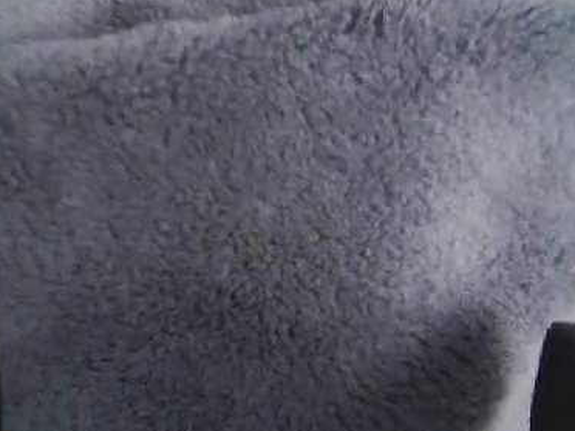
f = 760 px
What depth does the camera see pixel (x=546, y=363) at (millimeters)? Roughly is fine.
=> I'd say 118 mm.
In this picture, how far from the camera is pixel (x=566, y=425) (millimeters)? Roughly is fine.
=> 111 mm, roughly.
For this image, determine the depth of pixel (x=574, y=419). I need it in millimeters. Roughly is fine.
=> Looks like 109 mm.
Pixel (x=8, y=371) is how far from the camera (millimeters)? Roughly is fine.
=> I'd estimate 125 mm.
